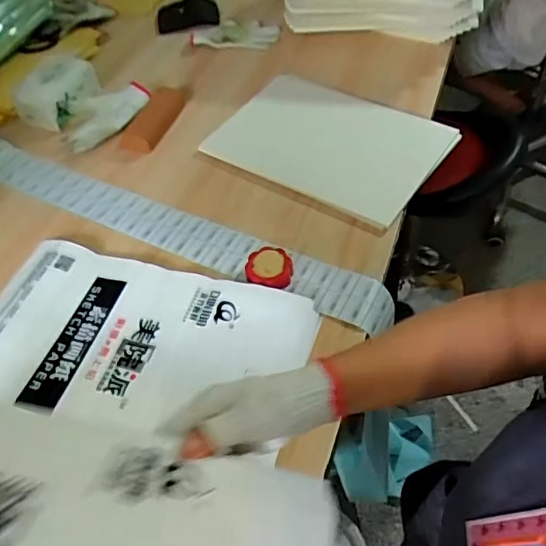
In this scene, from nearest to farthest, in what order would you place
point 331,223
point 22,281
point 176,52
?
point 22,281 < point 331,223 < point 176,52

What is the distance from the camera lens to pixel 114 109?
0.977 metres

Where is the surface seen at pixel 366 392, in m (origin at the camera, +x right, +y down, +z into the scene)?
(0.079, 0.100, 0.434)

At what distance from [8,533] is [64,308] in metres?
0.490

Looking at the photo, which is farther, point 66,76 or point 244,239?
point 66,76

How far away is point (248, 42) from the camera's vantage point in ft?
3.547

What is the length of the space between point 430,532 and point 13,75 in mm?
1175

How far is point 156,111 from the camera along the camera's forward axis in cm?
92.1

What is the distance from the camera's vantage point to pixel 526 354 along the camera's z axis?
1.401 ft

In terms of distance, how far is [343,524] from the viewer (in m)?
1.069

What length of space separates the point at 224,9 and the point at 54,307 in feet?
3.540

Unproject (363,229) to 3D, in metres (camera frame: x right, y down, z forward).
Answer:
(0.138, -0.067, 0.787)

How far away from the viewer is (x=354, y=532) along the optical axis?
3.522ft

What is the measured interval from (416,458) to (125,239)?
3.157 ft

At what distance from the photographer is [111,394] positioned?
637 millimetres

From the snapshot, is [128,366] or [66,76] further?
[66,76]

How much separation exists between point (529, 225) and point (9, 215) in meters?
1.611

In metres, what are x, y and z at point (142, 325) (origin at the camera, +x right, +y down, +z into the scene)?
(-0.175, 0.070, 0.692)

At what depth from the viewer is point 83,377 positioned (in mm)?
654

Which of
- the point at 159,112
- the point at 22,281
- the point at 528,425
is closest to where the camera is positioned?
the point at 528,425

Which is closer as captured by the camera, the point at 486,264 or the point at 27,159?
the point at 27,159

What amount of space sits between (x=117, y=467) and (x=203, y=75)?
106.8 centimetres

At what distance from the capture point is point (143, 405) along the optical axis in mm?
621
